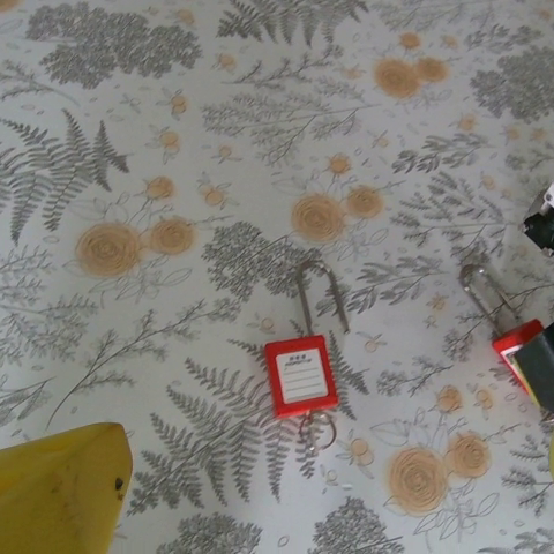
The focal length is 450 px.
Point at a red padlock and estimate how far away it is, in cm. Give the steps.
Location: (300, 376)
Opposite edges: (264, 349), (330, 358)
Span in the image = √((330 - 264)² + (358 - 349)²) = 67 px
Actual span ≈ 4.1 cm
Distance from the camera = focal length · actual span / span in the image = 450 · 4.1 / 67 = 27.5 cm
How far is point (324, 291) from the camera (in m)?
0.32
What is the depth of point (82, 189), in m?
0.31
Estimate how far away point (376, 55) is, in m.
0.42
